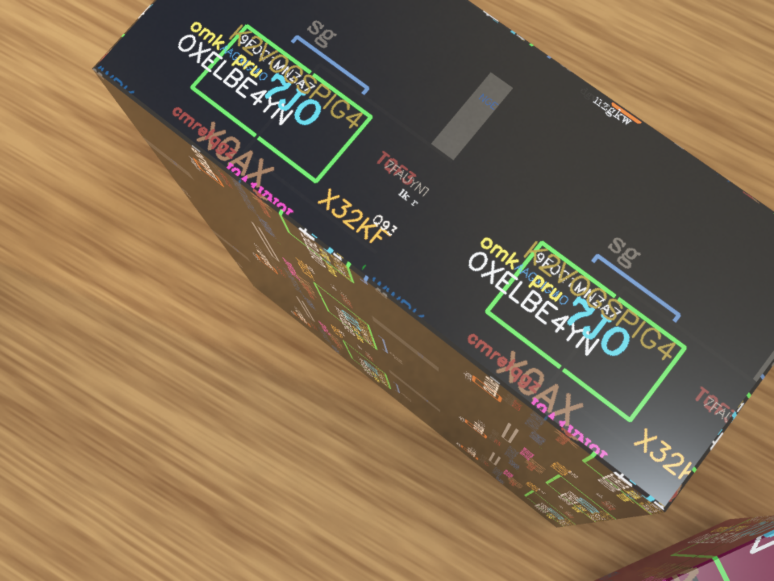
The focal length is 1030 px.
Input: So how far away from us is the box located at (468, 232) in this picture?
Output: 21.1 centimeters
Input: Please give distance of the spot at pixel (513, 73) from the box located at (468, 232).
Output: 3.7 centimeters
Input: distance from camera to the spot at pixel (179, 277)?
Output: 42.0 centimeters
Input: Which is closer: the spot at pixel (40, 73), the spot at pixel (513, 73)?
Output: the spot at pixel (513, 73)
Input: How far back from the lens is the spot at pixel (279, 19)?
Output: 22.5 centimeters
